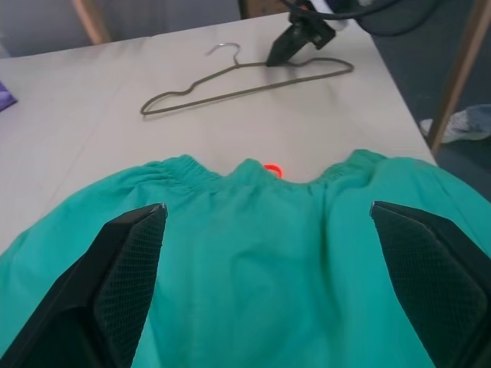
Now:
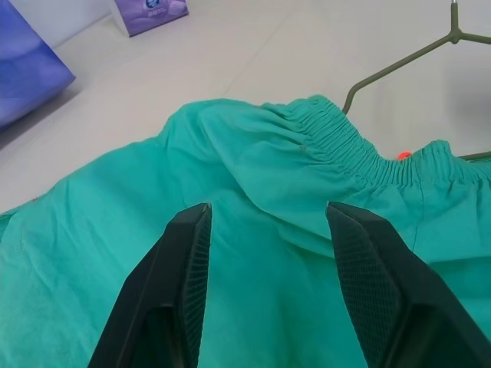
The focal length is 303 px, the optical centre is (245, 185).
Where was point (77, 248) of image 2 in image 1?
out of view
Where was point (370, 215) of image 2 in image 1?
on the gripper
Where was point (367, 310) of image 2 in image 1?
on the gripper
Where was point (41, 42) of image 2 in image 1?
out of view
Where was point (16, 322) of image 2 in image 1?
out of view
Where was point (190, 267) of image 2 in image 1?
on the gripper
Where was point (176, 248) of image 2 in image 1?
on the gripper
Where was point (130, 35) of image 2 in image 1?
out of view
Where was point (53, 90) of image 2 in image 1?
out of view
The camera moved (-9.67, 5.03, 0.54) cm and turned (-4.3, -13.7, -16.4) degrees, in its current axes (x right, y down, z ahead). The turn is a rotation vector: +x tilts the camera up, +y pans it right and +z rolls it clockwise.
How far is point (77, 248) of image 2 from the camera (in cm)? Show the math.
Same point in image 1: out of view, so can't triangulate
Estimated depth ≈ 19.3 cm
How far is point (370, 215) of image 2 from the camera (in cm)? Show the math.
Same point in image 1: it moves with the camera, so can't triangulate
Estimated depth ≈ 8.3 cm
